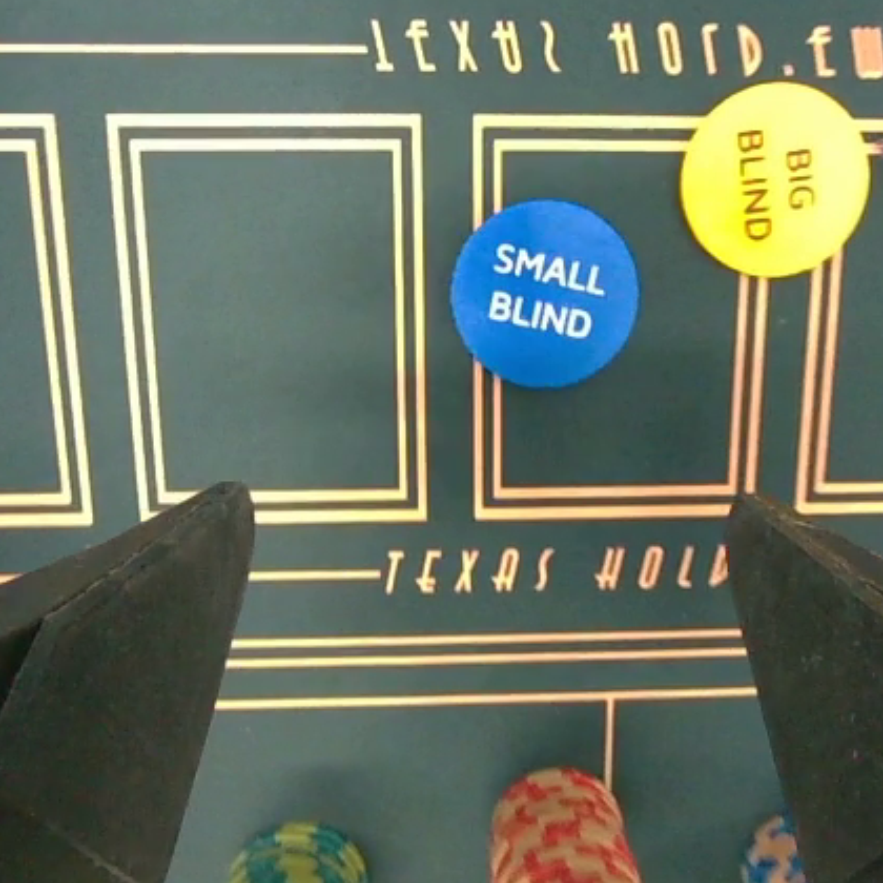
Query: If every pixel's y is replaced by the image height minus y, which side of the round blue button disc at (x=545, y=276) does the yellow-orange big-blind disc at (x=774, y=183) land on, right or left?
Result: right
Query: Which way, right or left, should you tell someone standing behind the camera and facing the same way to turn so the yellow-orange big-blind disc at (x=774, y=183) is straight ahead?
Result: right
